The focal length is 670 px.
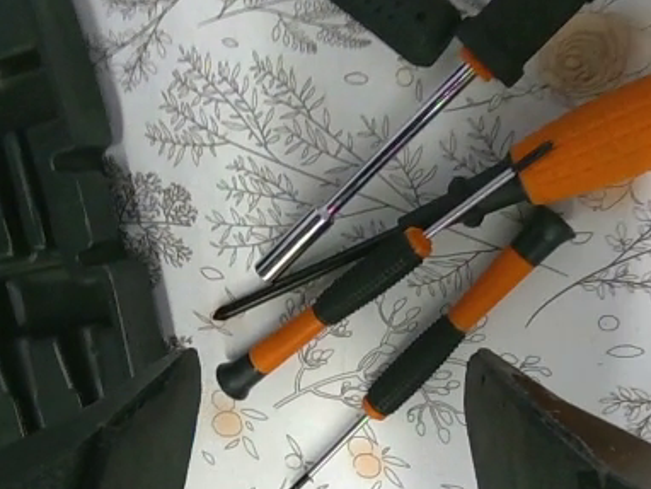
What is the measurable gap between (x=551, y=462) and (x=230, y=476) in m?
0.201

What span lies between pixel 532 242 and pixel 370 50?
0.273 ft

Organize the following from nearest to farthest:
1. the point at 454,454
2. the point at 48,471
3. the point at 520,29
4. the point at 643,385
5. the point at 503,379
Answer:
the point at 48,471 → the point at 503,379 → the point at 520,29 → the point at 643,385 → the point at 454,454

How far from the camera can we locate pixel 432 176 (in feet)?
0.747

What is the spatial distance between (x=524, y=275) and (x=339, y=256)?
62mm

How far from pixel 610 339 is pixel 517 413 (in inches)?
5.24

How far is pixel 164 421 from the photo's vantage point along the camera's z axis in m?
0.119

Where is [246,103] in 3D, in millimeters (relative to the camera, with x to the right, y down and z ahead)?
(-28, -50, 240)

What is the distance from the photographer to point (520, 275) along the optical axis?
0.703 feet

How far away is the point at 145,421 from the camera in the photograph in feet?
0.350

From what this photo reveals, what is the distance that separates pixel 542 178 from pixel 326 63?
83 mm

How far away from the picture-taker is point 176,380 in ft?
0.421

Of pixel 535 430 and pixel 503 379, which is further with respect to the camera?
pixel 503 379

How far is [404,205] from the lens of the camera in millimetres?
232

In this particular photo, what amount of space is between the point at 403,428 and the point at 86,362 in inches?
4.67

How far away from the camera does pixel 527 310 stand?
0.742 feet

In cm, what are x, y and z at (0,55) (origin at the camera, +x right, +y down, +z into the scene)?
(-11.2, -6.5, 23.4)

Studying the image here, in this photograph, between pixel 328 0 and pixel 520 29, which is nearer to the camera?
pixel 520 29

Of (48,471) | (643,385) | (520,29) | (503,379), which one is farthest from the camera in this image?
(643,385)

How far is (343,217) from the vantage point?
0.238m

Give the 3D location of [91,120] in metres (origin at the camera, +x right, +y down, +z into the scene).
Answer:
(-0.081, -0.043, 0.233)

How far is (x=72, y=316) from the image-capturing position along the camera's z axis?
24.4 centimetres

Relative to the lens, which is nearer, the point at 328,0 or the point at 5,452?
the point at 5,452
